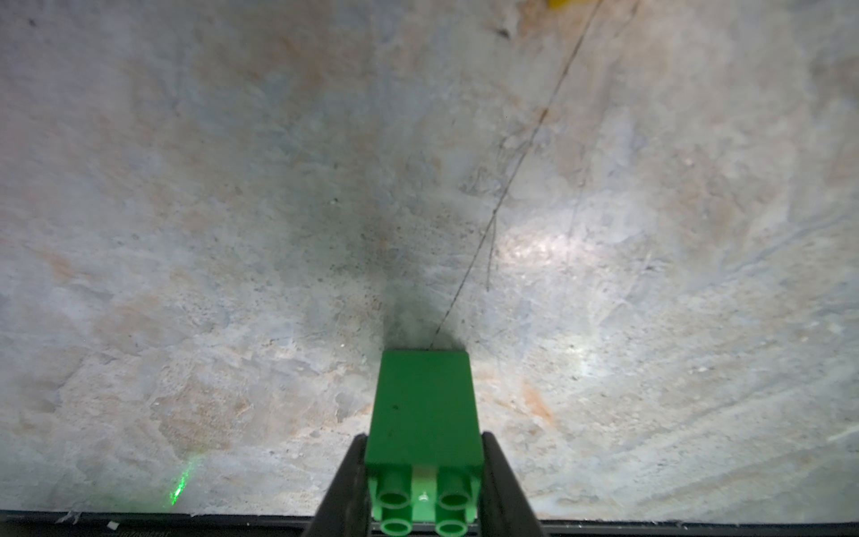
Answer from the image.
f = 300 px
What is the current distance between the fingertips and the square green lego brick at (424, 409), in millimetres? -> 12
